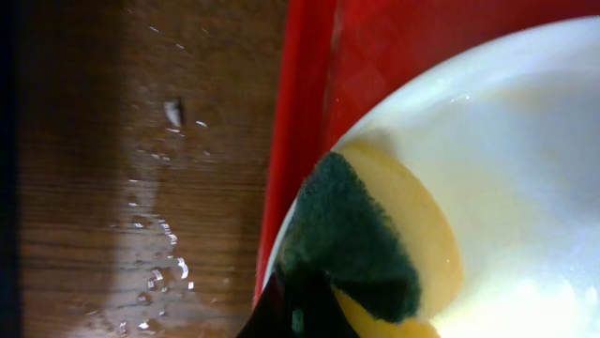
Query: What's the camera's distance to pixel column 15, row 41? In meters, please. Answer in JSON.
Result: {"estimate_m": 0.110}
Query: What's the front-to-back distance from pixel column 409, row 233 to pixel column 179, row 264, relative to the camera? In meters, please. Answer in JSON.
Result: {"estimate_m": 0.021}
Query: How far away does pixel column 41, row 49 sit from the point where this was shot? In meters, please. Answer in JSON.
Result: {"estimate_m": 0.110}
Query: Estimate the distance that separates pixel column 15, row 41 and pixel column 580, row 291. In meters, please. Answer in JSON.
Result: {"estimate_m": 0.221}
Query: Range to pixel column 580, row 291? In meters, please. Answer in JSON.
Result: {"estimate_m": 0.106}
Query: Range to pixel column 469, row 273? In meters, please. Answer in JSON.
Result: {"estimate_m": 0.108}
